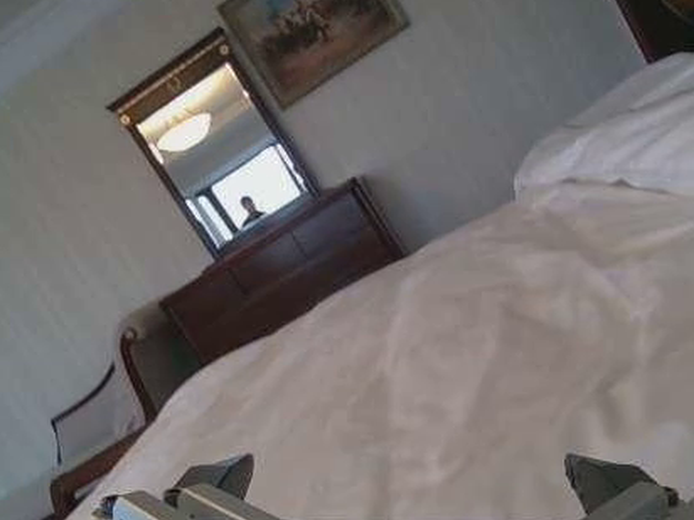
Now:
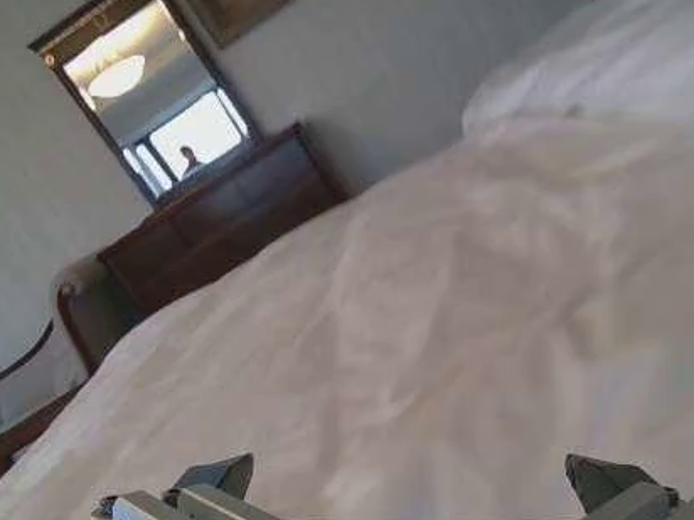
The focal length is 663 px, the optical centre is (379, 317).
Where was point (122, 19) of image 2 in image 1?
[193, 82]
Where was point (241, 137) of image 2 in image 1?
[299, 191]
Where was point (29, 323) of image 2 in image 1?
[92, 365]
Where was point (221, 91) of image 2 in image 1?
[280, 146]
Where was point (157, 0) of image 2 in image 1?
[225, 65]
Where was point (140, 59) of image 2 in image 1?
[207, 117]
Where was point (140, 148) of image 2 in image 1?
[202, 199]
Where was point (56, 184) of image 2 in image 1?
[124, 234]
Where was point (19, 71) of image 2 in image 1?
[96, 128]
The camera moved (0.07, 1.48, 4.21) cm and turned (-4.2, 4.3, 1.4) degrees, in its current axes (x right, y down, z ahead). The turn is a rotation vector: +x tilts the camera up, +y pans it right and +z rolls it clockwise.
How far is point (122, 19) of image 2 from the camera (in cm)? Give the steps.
In image 1: (193, 82)
Lens distortion: small
With the camera's turn undone = (193, 82) rotated by (4.2, -4.3, -1.4) degrees = (125, 24)
Shift in y = 24 - 19 = 5 px, too small to triangulate
Depth ≈ 323.8 cm
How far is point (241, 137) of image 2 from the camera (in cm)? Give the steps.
In image 1: (299, 191)
Lens distortion: small
With the camera's turn undone = (299, 191) rotated by (4.2, -4.3, -1.4) degrees = (242, 141)
Shift in y = 141 - 137 = 4 px, too small to triangulate
Depth ≈ 343.4 cm
